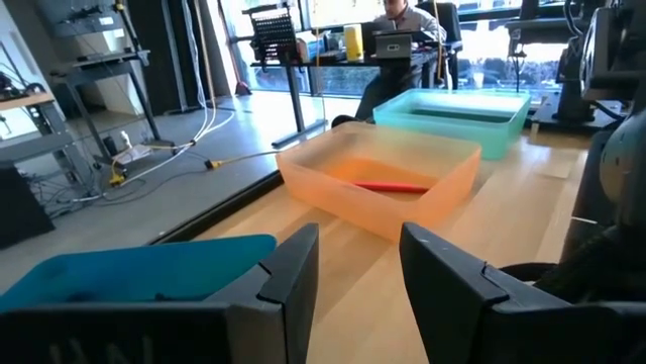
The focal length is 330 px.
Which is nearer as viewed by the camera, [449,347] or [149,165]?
[449,347]

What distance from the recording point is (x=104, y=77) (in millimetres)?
2893

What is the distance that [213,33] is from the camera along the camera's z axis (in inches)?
187.83

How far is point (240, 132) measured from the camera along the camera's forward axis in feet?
12.533

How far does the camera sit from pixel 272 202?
0.528 metres

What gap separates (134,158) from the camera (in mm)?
3314

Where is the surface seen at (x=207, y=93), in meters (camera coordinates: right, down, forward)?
(-1.827, -1.413, 5.014)

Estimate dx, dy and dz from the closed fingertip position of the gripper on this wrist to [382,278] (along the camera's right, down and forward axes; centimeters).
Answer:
(5.0, 8.1, 24.2)

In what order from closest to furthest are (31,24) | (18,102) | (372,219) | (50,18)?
(372,219), (18,102), (50,18), (31,24)

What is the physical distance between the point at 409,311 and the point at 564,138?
496 mm

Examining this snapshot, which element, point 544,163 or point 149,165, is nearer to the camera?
point 544,163

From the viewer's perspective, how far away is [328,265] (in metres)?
0.382

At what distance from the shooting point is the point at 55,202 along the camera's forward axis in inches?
108.67

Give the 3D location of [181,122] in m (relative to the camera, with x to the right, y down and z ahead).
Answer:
(-1.977, -0.853, 4.441)

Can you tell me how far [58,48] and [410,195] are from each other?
13.033ft

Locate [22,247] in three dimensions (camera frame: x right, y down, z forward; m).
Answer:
(-2.119, 0.430, 2.260)

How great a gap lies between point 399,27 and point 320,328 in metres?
2.086

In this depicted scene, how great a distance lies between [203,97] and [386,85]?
11.406 ft

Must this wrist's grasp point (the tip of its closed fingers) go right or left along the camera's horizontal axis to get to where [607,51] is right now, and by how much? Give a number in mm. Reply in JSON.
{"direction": "right", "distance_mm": 136}

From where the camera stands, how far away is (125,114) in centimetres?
433.0

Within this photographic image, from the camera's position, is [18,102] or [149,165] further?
[149,165]

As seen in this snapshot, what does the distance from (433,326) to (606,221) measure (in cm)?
15.8

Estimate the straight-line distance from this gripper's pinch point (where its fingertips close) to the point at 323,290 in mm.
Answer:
257

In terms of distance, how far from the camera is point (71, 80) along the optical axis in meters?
2.745

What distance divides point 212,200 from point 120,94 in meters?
3.183

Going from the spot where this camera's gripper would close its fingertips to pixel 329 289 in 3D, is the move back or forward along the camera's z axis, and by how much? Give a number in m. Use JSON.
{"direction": "forward", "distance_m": 0.239}

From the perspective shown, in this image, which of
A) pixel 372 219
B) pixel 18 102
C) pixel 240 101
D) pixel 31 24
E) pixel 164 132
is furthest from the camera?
pixel 240 101
